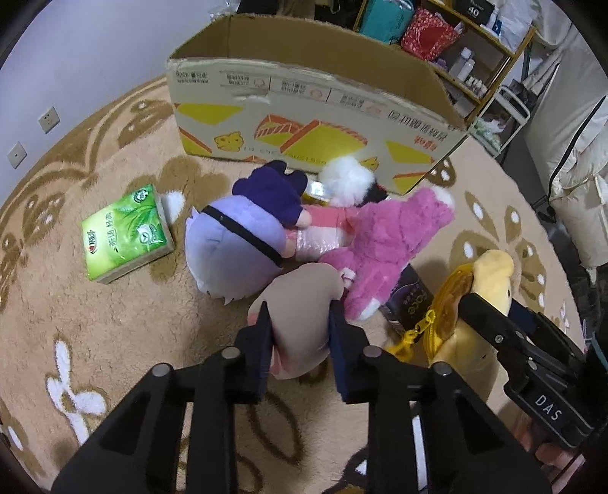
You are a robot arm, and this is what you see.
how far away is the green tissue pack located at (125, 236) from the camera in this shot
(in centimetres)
13.2 centimetres
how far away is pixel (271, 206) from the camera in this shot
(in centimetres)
15.4 centimetres
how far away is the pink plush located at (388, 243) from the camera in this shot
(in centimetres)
12.8 centimetres
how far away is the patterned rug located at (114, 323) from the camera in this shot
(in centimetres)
13.3 centimetres
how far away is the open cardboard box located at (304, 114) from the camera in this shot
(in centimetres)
15.4 centimetres
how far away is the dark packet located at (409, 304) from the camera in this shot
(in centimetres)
17.9 centimetres
